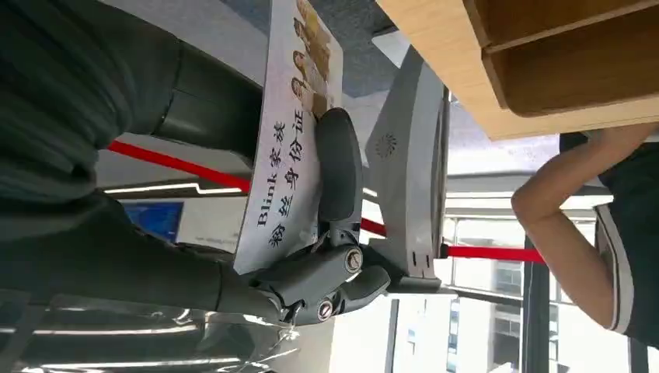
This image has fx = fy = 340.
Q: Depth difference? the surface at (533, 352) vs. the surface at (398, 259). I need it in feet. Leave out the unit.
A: 5.5
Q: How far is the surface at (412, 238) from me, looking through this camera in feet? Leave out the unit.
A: 4.0
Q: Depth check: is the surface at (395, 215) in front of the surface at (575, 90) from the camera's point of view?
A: No
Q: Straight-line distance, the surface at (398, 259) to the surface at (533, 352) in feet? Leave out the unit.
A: 8.3
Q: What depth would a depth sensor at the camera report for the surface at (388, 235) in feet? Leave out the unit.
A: 4.1
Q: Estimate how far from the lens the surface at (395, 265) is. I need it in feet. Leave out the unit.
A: 3.9
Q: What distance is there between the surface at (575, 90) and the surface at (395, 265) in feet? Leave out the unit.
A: 3.6
